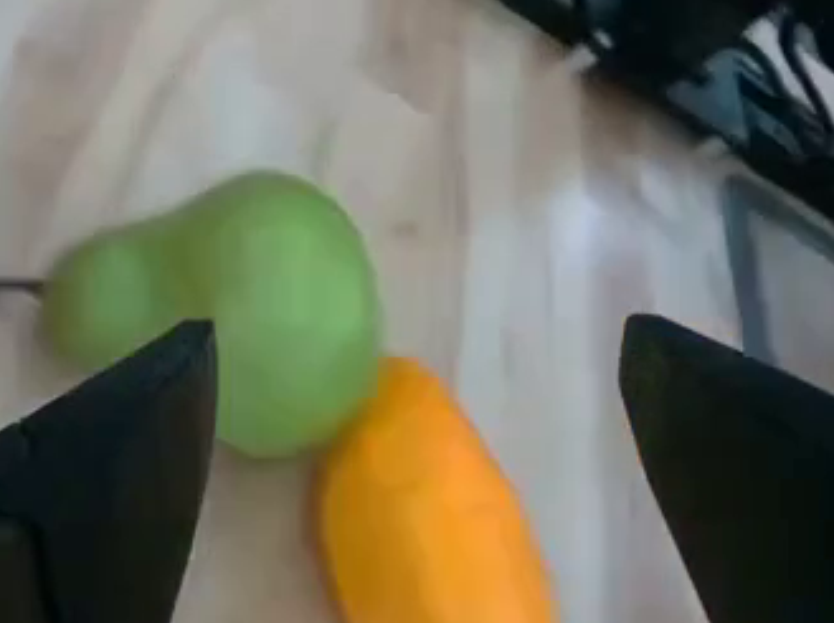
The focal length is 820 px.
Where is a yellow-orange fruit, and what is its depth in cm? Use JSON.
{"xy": [434, 568], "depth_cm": 21.1}
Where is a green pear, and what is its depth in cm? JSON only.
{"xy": [249, 259], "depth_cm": 21.2}
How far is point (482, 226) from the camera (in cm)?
34.8
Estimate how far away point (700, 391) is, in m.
0.086
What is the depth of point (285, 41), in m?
0.337
